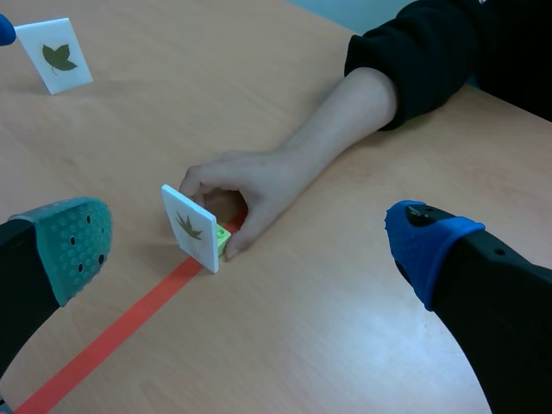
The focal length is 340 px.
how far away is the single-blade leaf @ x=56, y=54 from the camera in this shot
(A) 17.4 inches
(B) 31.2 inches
A
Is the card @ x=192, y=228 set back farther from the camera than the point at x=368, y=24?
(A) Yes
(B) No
B
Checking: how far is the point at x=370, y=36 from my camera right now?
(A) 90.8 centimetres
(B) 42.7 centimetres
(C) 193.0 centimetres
B
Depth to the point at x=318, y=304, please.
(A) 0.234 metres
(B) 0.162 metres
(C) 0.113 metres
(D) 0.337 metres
D
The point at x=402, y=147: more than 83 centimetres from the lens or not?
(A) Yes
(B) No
B
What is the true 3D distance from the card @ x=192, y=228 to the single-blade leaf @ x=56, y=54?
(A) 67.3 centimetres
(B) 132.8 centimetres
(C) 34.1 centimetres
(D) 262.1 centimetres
C
